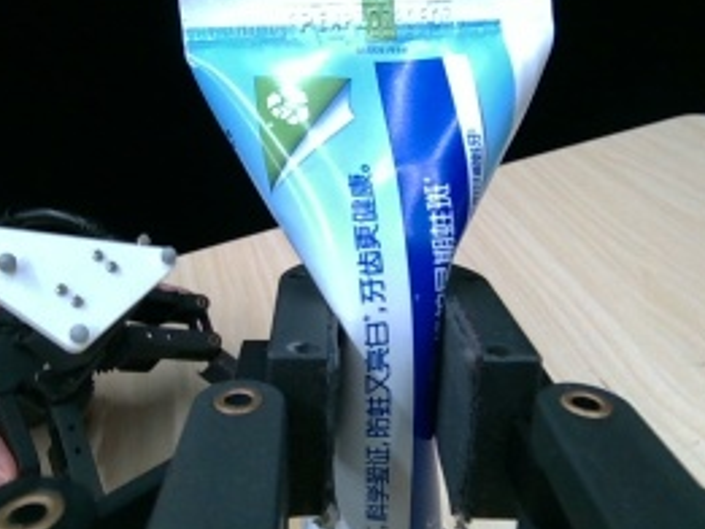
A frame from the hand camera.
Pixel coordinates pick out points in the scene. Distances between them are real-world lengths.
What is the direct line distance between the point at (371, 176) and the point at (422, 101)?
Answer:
Approx. 1.3 centimetres
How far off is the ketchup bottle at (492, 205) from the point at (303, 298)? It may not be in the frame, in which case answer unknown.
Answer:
unknown
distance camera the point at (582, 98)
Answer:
Approx. 109.6 centimetres
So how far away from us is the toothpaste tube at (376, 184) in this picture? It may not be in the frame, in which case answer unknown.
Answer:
Approx. 8.5 centimetres
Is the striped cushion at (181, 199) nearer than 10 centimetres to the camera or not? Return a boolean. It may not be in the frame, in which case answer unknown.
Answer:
unknown
